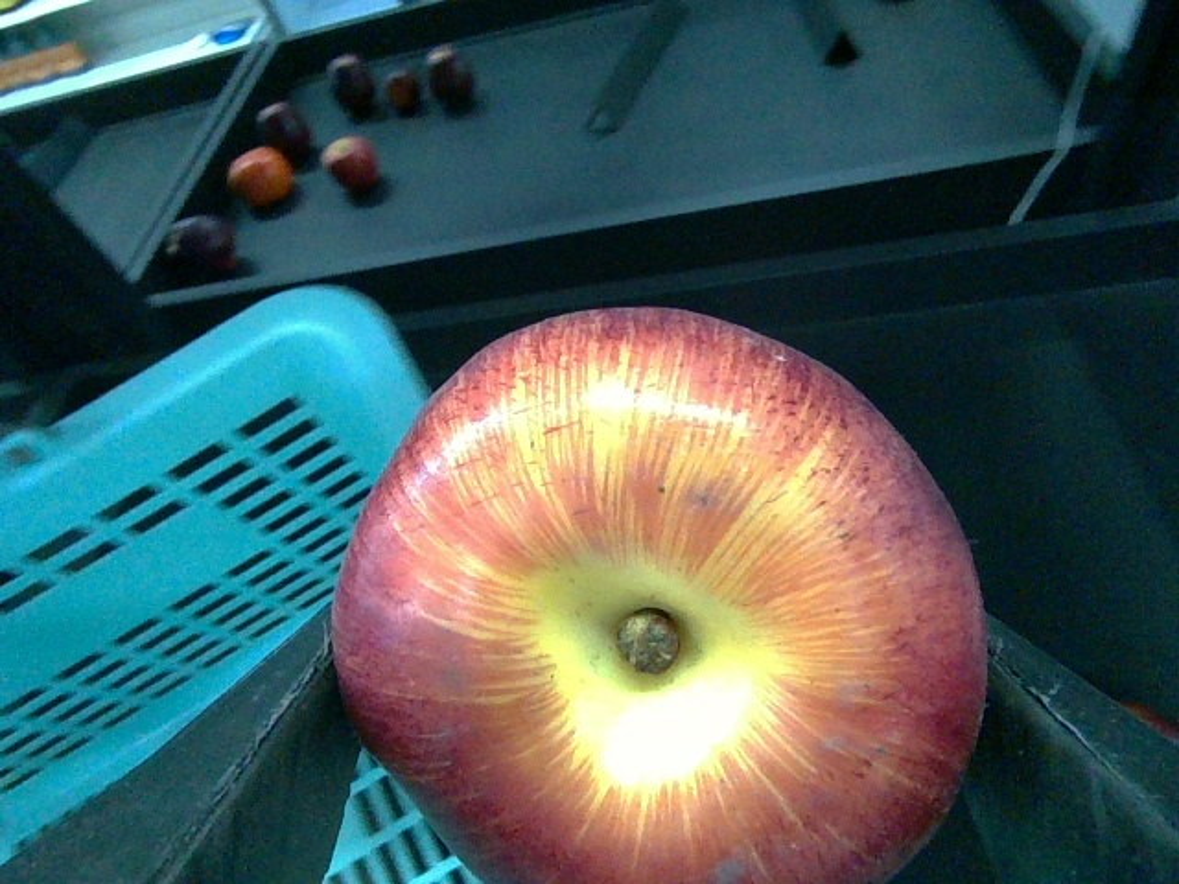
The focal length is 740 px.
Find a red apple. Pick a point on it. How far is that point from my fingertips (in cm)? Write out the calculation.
Where the fingertips would meet: pixel (646, 615), depth ≈ 10.0 cm
Red apple: pixel (654, 610), depth ≈ 7.6 cm
Forward = object depth - fingertip depth = 7.6 - 10.0 = -2.4 cm
Right of the fingertips ≈ -0.1 cm
Down from the fingertips ≈ -0.6 cm
Distance = √(forward² + right² + down²) = √((-2.4)² + (-0.1)² + (-0.6)²) = 2.5 cm
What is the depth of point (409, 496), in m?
0.076
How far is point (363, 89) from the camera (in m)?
1.158
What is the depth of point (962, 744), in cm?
7.3
